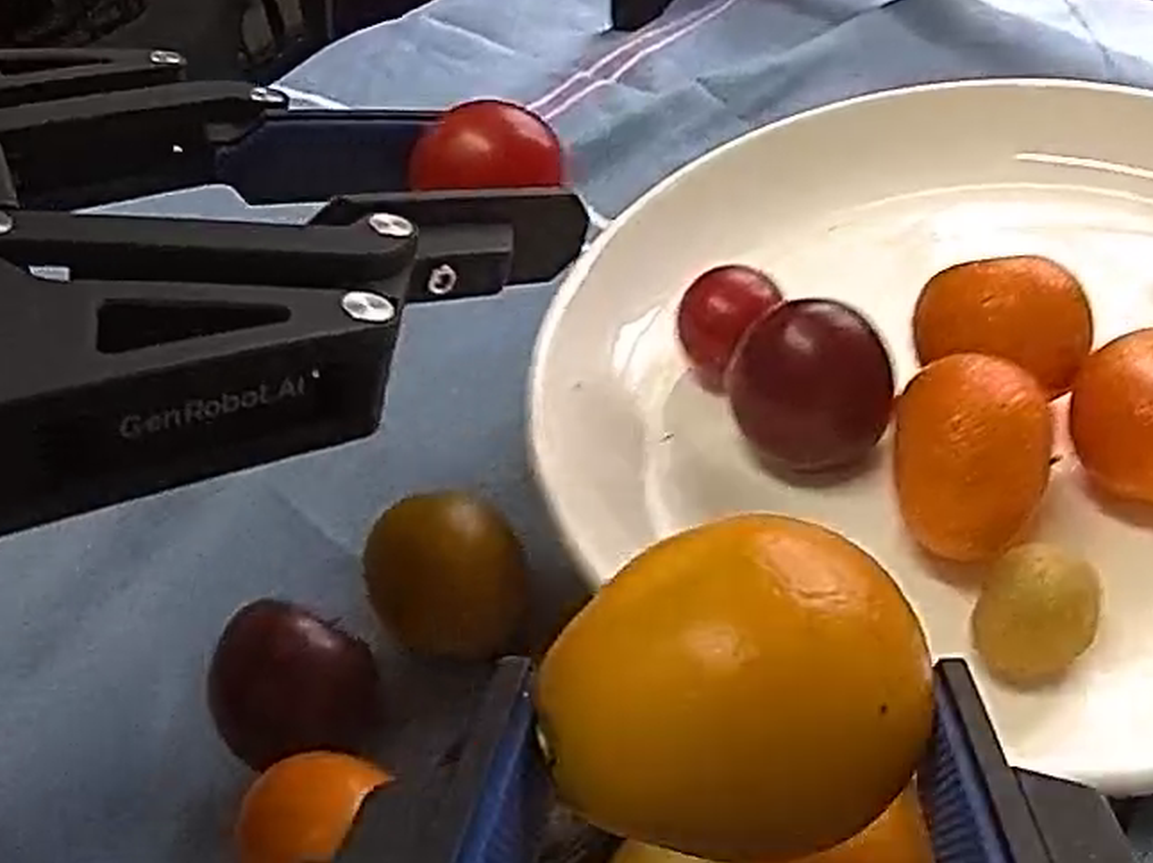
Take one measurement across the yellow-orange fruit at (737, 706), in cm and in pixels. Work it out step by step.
Real size ≈ 3.6 cm
Edge pixels: (696, 528), (774, 862)
Apparent size = √((774 − 696)² + (862 − 528)²) = 343 px
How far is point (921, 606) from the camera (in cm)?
23.7
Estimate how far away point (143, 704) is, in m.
0.25
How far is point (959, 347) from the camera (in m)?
0.26
